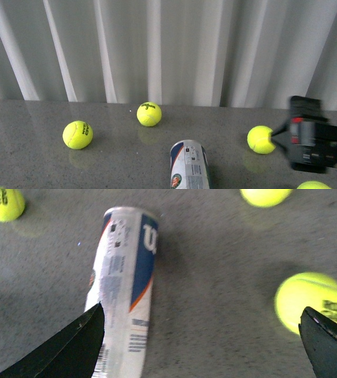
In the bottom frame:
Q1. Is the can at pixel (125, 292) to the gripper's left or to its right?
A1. left

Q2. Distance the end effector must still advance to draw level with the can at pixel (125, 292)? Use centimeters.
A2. approx. 13.2 cm

